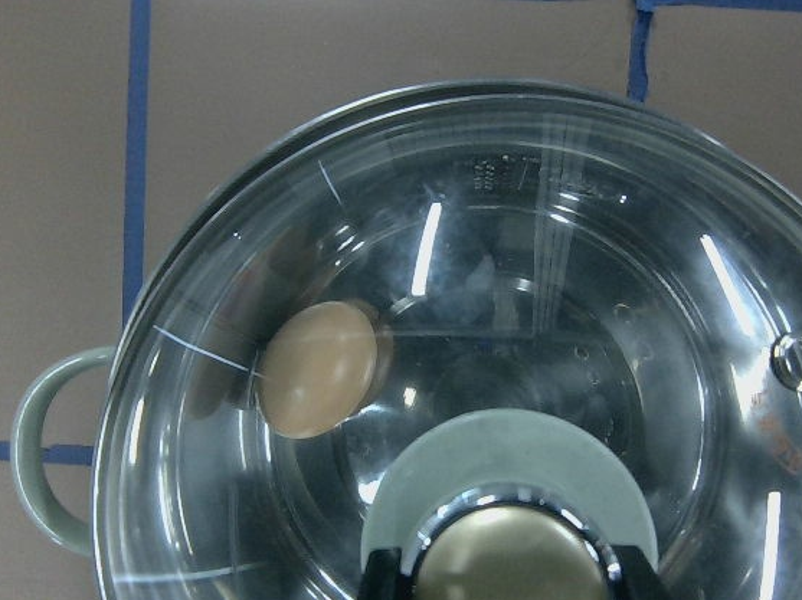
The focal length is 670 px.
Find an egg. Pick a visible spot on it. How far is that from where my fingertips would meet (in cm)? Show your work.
Where the fingertips would meet: pixel (502, 584), depth: about 16.0 cm
Egg: pixel (318, 367), depth: about 25.8 cm
Ahead = object depth - fingertip depth = 25.8 - 16.0 = 9.8 cm
Right of the fingertips: about -6.4 cm
Down from the fingertips: about -4.9 cm
Distance = sqrt(ahead^2 + right^2 + down^2) = sqrt(9.8^2 + (-6.4)^2 + (-4.9)^2) = 12.7 cm
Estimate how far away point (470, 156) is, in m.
0.22
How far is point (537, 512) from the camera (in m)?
0.14
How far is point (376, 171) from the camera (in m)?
0.22
